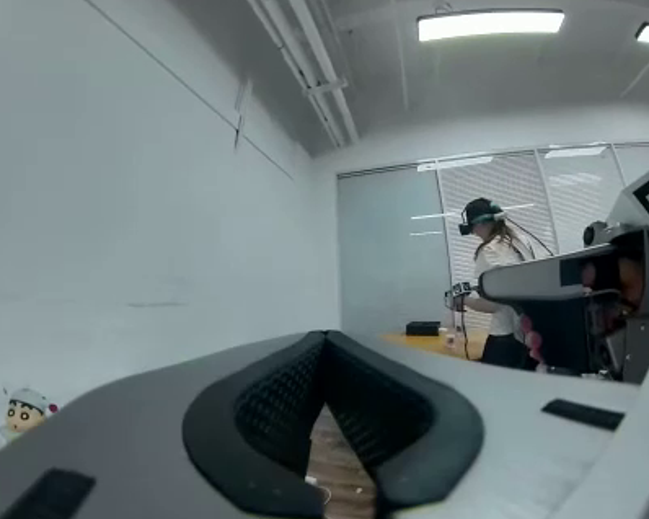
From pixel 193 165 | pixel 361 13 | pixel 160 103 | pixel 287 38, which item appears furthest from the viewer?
pixel 361 13

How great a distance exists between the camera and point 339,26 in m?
1.92

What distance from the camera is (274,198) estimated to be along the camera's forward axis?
1.94m

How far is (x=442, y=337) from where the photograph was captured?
1.77 m

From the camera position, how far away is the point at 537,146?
1991 millimetres

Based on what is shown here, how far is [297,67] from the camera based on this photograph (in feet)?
5.03

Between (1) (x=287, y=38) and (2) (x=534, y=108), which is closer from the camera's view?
(1) (x=287, y=38)

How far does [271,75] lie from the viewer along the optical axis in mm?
1907

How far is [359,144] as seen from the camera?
268.5cm

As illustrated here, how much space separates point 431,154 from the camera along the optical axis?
2388 mm

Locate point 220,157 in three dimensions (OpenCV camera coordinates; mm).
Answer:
(-626, -595, 1318)

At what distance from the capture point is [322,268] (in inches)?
102.41

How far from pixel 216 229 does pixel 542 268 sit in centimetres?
139.4

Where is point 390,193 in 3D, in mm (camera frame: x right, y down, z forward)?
(714, -698, 2518)

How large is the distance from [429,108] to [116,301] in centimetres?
328.1

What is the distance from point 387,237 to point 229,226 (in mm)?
1618

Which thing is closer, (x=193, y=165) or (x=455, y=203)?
(x=193, y=165)

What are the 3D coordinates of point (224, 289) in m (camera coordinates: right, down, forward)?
(-0.563, 0.181, 1.348)

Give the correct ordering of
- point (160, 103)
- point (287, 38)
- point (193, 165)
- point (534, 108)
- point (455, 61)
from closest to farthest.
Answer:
point (160, 103), point (193, 165), point (287, 38), point (534, 108), point (455, 61)

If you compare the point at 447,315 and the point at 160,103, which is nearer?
the point at 160,103

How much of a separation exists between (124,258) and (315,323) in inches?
78.07

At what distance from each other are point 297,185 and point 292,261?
2.631 feet

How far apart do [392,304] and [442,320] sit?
1.640 feet
